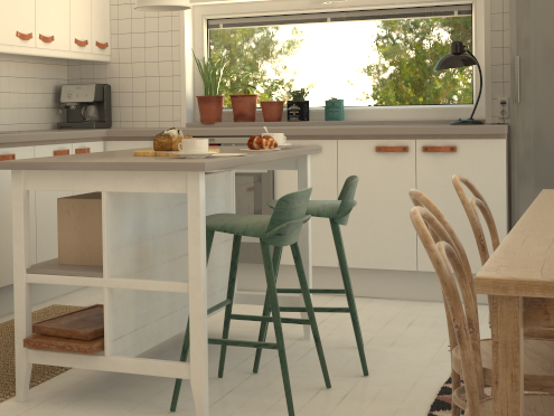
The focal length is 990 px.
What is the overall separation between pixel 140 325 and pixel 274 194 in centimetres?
205

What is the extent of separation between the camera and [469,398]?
75.1 inches

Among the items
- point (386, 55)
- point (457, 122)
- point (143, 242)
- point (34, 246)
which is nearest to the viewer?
point (143, 242)

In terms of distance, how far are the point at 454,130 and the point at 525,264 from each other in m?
3.55

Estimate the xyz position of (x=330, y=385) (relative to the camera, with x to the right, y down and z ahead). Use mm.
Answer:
(191, 647, 3747)

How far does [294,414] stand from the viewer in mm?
3440

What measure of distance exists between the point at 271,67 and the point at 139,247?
9.48 ft

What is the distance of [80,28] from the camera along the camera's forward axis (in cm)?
600

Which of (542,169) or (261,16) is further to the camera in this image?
(261,16)

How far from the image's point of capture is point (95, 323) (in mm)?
3594

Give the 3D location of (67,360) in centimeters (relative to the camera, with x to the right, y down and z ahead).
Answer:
(-73, 53, 346)

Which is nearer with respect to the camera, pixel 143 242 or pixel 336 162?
pixel 143 242

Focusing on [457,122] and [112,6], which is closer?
[457,122]

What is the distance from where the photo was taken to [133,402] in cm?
355

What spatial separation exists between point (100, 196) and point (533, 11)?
8.60 feet

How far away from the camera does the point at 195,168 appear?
3.20 m

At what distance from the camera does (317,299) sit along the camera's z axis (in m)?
5.50

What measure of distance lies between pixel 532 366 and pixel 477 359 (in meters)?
0.32

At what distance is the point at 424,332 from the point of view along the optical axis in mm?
4697

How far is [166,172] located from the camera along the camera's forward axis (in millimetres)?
3279

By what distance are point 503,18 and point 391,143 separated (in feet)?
3.35

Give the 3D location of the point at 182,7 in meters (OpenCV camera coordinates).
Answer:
(-0.38, -0.81, 3.96)

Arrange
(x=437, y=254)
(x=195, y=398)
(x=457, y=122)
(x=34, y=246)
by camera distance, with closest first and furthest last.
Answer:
(x=437, y=254) < (x=195, y=398) < (x=34, y=246) < (x=457, y=122)
